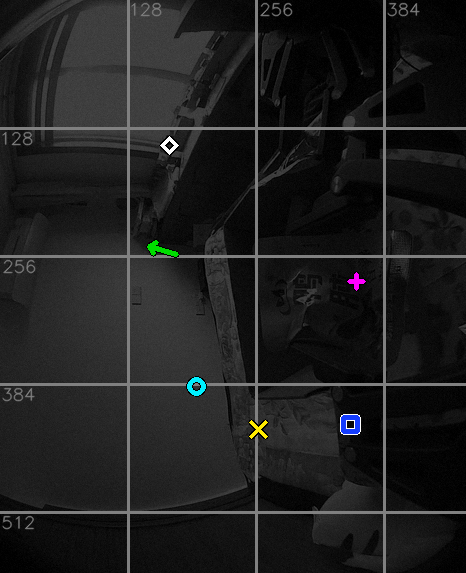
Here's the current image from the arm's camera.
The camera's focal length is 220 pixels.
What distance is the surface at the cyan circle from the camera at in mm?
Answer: 1724
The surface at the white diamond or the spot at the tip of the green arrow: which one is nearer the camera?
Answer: surface at the white diamond
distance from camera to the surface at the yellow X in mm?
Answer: 824
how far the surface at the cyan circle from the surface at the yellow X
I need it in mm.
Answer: 1025
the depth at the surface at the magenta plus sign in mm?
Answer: 97
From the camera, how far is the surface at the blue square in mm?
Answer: 67
